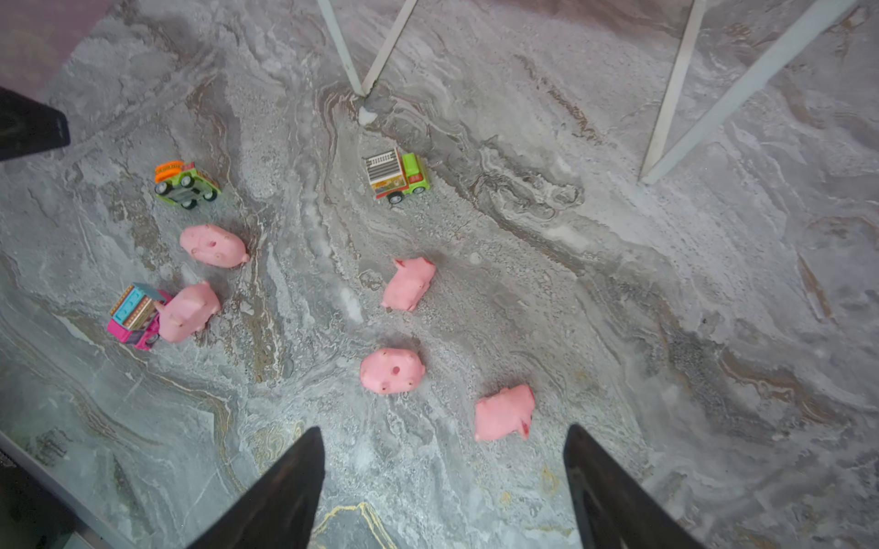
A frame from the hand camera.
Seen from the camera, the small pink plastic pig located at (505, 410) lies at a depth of 8 inches.
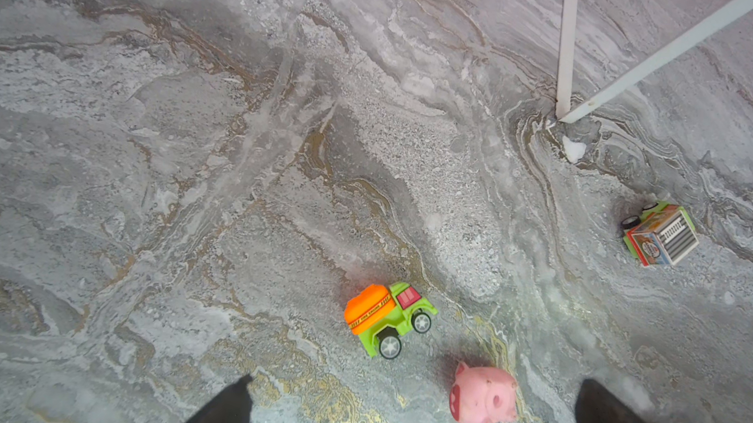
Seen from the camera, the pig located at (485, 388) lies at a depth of 8 inches.
